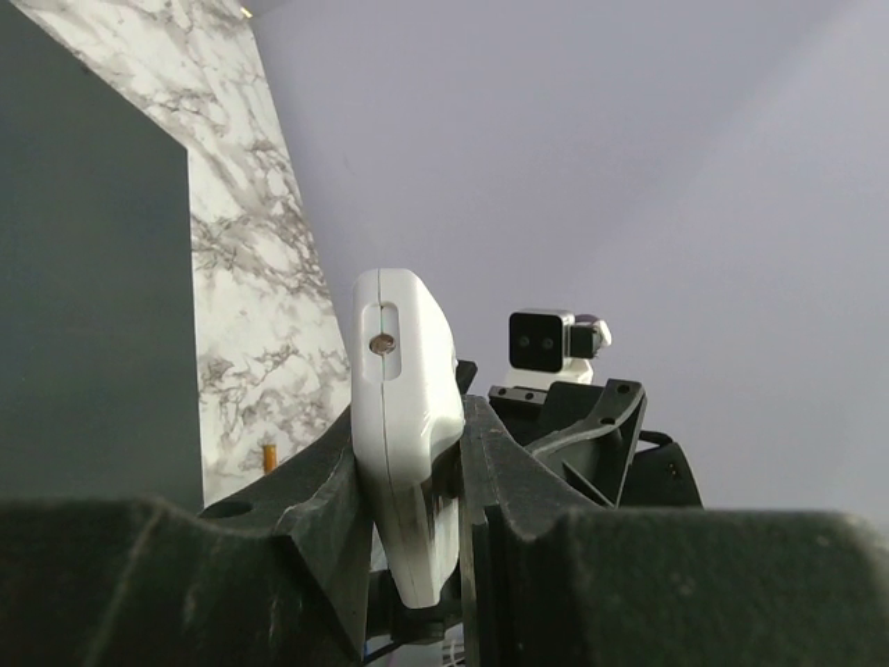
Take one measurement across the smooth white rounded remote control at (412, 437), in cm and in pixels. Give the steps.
True size ≈ 2.1 cm
Endpoints: (353, 439), (459, 437)
Apparent size = sqrt((459 - 353)^2 + (439 - 437)^2) = 106 px
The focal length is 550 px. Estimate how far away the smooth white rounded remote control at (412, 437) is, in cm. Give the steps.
Depth = focal length * true size / apparent size = 550 * 2.1 / 106 = 10.9 cm
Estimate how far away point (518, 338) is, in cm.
38.7
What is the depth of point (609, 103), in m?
0.749
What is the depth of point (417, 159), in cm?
80.2
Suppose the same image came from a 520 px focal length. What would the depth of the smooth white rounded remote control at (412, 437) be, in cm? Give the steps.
Depth = focal length * true size / apparent size = 520 * 2.1 / 106 = 10.3 cm
